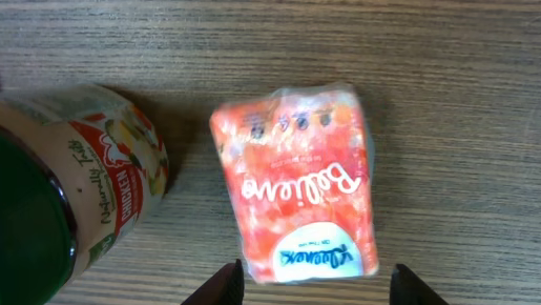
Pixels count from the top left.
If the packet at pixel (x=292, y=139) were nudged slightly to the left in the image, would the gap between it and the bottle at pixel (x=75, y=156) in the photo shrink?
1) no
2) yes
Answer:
2)
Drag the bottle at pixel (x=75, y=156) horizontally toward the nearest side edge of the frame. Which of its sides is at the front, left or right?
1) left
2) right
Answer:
1)
